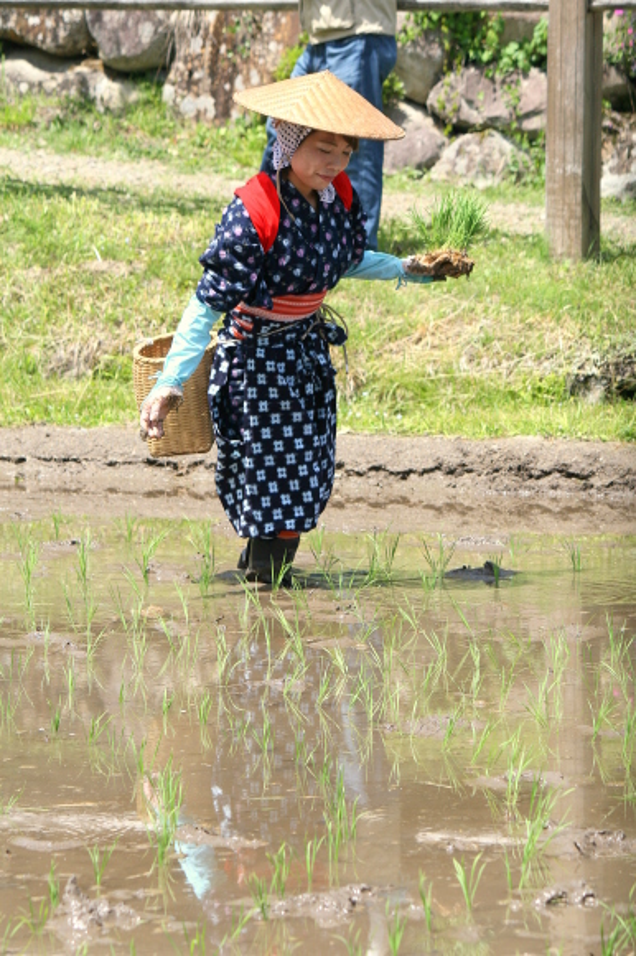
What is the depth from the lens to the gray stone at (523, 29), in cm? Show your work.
Opposite edges: (500, 14), (546, 14)
True span parallel to the image plane ≈ 33.7 cm
Apparent span = 546 - 500 = 46 px
Focal length ≈ 2910 px
Depth = focal length × true span / apparent span = 2910 × 33.7 / 46 = 2131.9 cm
